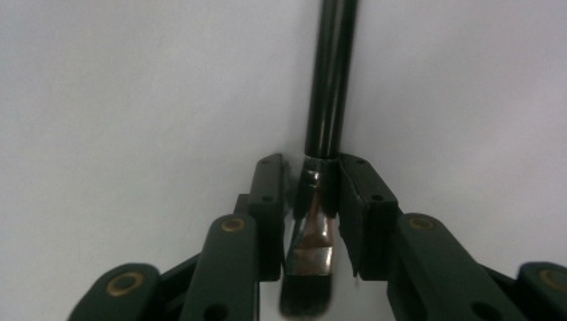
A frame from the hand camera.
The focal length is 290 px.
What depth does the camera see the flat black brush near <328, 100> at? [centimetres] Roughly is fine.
approximately 8 centimetres
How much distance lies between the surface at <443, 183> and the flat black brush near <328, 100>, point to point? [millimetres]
approximately 59 millimetres
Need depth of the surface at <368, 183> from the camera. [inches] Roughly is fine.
approximately 3 inches
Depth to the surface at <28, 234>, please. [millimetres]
approximately 110 millimetres
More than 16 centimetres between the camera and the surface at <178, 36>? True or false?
false
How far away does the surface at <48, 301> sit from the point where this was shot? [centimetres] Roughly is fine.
approximately 12 centimetres
